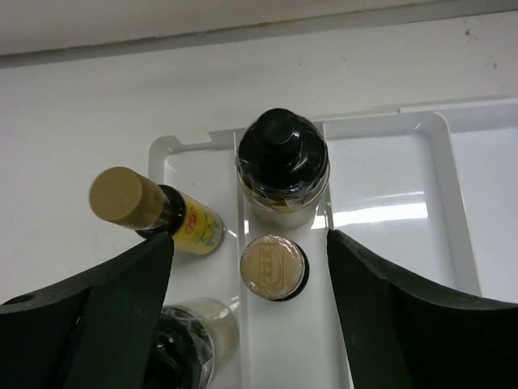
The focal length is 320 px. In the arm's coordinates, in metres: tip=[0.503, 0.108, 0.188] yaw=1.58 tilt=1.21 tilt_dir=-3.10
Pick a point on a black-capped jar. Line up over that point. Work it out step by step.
Black-capped jar: at (283, 166)
Spot straight below the gripper: (249, 238)
Error right in the image: about 0.016 m
Error up in the image: about 0.045 m
Image right, in the arm's axes = (cos(yaw), sin(yaw)) = (cos(1.58), sin(1.58)) = (-0.009, 1.000)
Image up, in the arm's axes = (-sin(yaw), cos(yaw)) = (-1.000, -0.009)
Move = error right * image right + error up * image up = 0.016 * (-0.009, 1.000) + 0.045 * (-1.000, -0.009) = (-0.045, 0.016) m
Target = tip + move = (0.503, 0.108) + (-0.045, 0.016) = (0.458, 0.124) m
Length of the move = sqrt((-0.045)^2 + 0.016^2) = 0.048 m
Lined up already (within 0.02 m)? 0.048 >= 0.02, so no
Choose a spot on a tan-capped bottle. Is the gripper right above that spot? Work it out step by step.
Tan-capped bottle: at (274, 268)
Spot straight below the gripper: (249, 238)
Error right in the image: about 0.012 m
Error up in the image: about -0.015 m
Image right, in the arm's axes = (cos(yaw), sin(yaw)) = (cos(1.58), sin(1.58)) = (-0.009, 1.000)
Image up, in the arm's axes = (-sin(yaw), cos(yaw)) = (-1.000, -0.009)
Move = error right * image right + error up * image up = 0.012 * (-0.009, 1.000) + (-0.015) * (-1.000, -0.009) = (0.015, 0.012) m
Target = tip + move = (0.503, 0.108) + (0.015, 0.012) = (0.518, 0.120) m
Length of the move = sqrt(0.015^2 + 0.012^2) = 0.019 m
Lined up (within 0.02 m)? 0.019 < 0.02, so yes
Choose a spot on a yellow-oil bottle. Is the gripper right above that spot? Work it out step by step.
Yellow-oil bottle: at (158, 212)
Spot straight below the gripper: (249, 238)
Error right in the image: about -0.051 m
Error up in the image: about 0.017 m
Image right, in the arm's axes = (cos(yaw), sin(yaw)) = (cos(1.58), sin(1.58)) = (-0.009, 1.000)
Image up, in the arm's axes = (-sin(yaw), cos(yaw)) = (-1.000, -0.009)
Move = error right * image right + error up * image up = -0.051 * (-0.009, 1.000) + 0.017 * (-1.000, -0.009) = (-0.017, -0.051) m
Target = tip + move = (0.503, 0.108) + (-0.017, -0.051) = (0.486, 0.057) m
Length of the move = sqrt((-0.017)^2 + (-0.051)^2) = 0.054 m
Lined up (within 0.02 m)? 0.054 >= 0.02, so no
